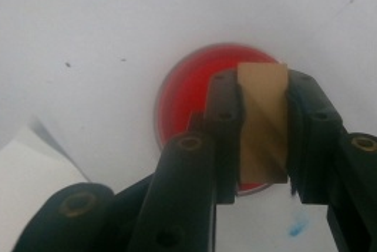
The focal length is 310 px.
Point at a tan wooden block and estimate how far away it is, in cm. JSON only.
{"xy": [263, 137], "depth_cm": 9.2}
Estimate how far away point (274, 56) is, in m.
0.184
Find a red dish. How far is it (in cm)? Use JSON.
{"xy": [189, 94], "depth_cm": 16.3}
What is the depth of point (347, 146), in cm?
7.2
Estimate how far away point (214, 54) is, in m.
0.168
